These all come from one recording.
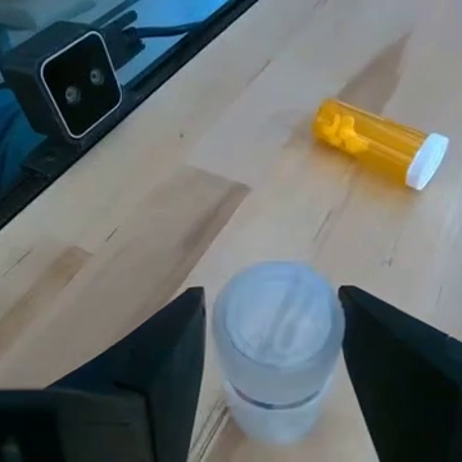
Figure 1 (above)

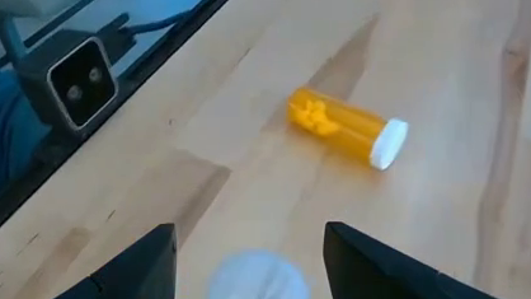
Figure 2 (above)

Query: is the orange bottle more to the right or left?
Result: Right
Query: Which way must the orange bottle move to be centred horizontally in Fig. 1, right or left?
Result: Left
